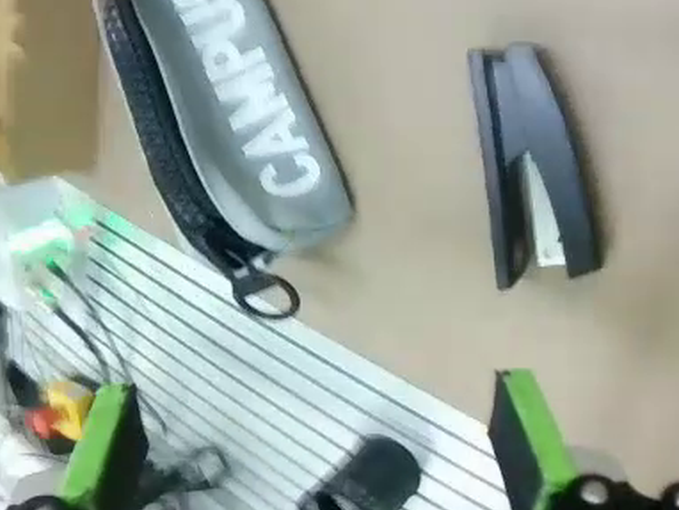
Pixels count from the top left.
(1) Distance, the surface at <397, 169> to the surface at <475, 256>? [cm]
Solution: 6.6 centimetres
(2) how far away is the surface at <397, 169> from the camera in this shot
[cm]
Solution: 36.3 centimetres
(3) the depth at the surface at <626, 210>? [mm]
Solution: 300 millimetres
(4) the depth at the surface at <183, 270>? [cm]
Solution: 69.0 centimetres
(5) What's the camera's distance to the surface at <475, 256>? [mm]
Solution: 352 millimetres
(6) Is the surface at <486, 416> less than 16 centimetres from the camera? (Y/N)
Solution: N
